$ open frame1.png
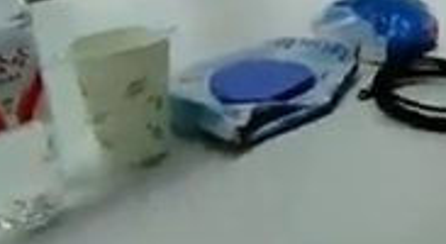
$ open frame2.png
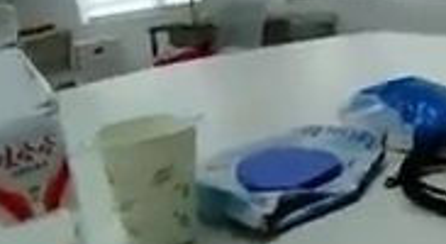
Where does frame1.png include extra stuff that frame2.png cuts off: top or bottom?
bottom
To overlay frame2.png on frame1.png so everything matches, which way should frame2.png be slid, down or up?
up
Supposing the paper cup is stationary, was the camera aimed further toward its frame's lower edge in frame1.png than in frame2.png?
yes
